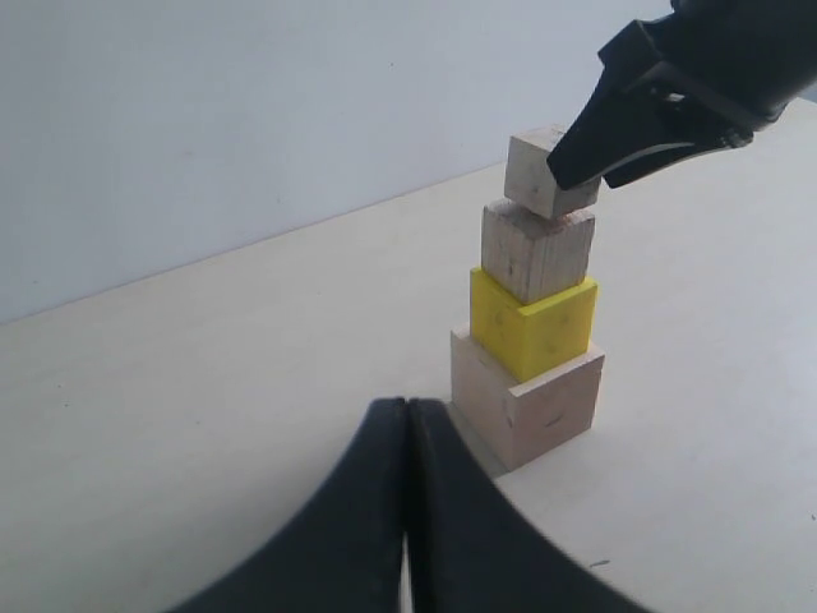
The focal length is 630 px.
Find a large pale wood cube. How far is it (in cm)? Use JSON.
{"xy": [524, 420], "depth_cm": 39.9}
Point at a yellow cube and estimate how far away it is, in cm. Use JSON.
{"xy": [534, 337], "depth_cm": 37.0}
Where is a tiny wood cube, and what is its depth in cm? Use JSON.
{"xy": [531, 185], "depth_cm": 33.0}
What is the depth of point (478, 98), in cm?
70.7
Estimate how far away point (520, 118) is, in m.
0.755
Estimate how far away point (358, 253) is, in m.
0.636
